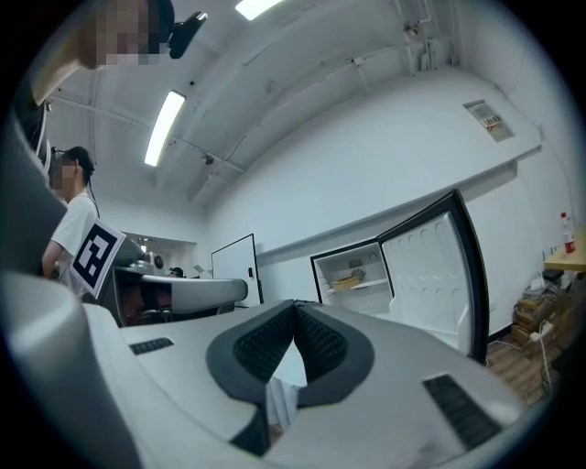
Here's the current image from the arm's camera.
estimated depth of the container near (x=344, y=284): 0.69 metres.
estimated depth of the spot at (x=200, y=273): 2.74 metres.
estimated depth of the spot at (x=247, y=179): 2.20 metres.
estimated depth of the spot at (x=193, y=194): 2.67 metres.
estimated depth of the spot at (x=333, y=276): 0.92 metres.
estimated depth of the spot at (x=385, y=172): 1.03 metres.
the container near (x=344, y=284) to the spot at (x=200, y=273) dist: 3.23 metres.
